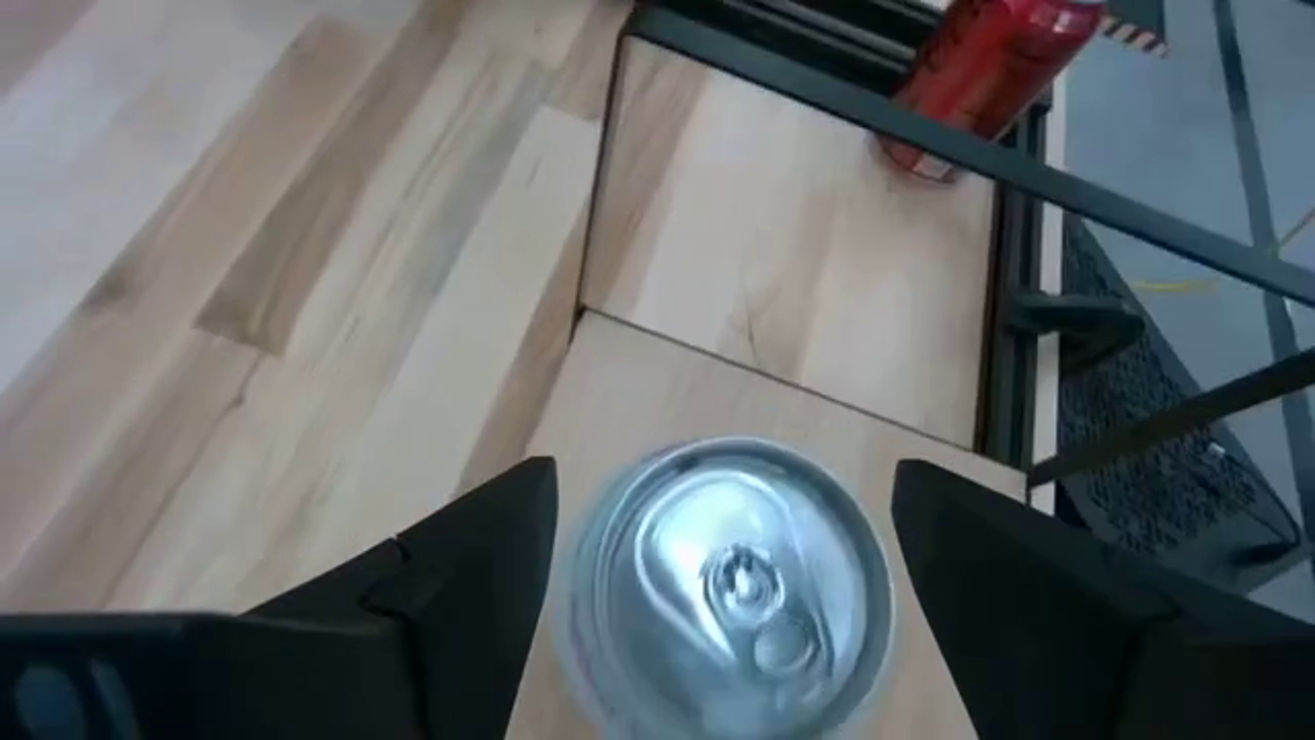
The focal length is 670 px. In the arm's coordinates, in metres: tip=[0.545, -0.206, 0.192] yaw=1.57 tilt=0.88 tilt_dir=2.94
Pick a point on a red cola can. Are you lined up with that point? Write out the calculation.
Red cola can: at (1001, 44)
Going straight down, the gripper lands at: (583, 629)
Gap right in the image ≈ 0.166 m
Gap up in the image ≈ 0.249 m
Image right, in the arm's axes = (cos(yaw), sin(yaw)) = (cos(1.57), sin(1.57)) = (0.001, 1.000)
Image up, in the arm's axes = (-sin(yaw), cos(yaw)) = (-1.000, 0.001)
Move = gap right × image right + gap up × image up = 0.166 × (0.001, 1.000) + 0.249 × (-1.000, 0.001) = (-0.249, 0.166) m
Goal = tip + move = (0.545, -0.206) + (-0.249, 0.166) = (0.296, -0.040) m
Length of the move = √((-0.249)² + 0.166²) = 0.299 m
Lined up (within 0.02 m)? 0.299 ≥ 0.02, so no
